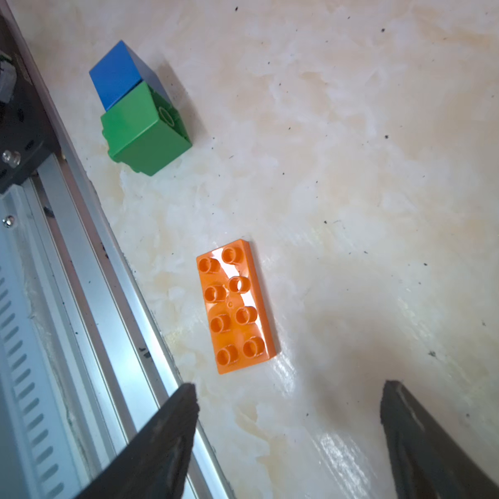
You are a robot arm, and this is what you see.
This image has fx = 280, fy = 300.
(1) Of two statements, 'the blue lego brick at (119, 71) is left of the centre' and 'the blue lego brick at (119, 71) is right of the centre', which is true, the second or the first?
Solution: the first
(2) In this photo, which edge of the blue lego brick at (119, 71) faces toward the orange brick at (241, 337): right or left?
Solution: right
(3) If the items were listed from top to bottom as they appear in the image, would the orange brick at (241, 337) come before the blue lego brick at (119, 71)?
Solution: no
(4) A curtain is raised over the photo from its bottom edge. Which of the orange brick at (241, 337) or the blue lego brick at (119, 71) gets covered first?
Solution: the orange brick
